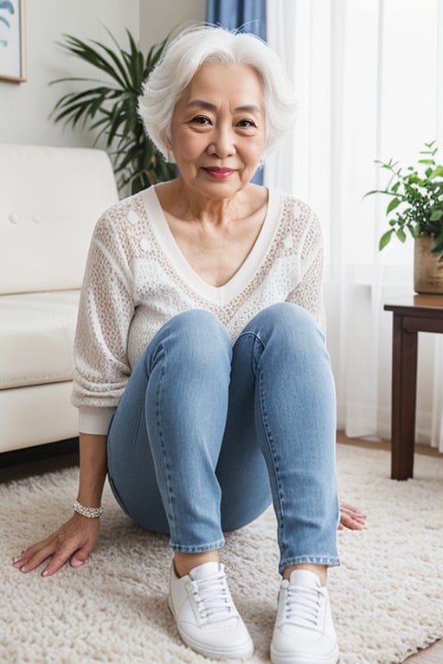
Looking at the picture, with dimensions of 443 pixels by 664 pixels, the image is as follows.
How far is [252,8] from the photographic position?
3186mm

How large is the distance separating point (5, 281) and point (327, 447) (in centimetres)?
169

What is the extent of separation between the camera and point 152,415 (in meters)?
1.29

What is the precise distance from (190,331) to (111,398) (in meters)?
0.30

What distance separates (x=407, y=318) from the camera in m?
2.25

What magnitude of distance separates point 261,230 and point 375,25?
1.53 meters

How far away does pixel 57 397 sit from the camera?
2.23m

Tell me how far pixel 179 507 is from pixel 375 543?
649 mm

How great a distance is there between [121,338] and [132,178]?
2.02m

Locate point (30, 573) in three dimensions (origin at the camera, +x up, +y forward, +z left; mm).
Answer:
(-438, 1557, 346)

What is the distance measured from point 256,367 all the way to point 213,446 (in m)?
0.15

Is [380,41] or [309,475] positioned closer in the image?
[309,475]

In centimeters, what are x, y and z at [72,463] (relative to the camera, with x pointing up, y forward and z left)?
(-38, 245, 43)

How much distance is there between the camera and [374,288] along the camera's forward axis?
2.89 m

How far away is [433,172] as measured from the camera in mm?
2385

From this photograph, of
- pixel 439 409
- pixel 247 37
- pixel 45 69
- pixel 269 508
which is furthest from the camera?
pixel 45 69

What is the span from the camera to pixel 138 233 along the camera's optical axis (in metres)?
1.56

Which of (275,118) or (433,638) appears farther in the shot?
(275,118)

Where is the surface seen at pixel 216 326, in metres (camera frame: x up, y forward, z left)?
(0.01, 1.34, 0.01)

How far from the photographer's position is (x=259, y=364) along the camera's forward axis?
1340 mm

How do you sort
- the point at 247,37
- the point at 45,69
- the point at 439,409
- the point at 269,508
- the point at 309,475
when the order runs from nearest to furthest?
1. the point at 309,475
2. the point at 247,37
3. the point at 269,508
4. the point at 439,409
5. the point at 45,69

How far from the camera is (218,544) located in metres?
1.28

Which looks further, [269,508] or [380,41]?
[380,41]
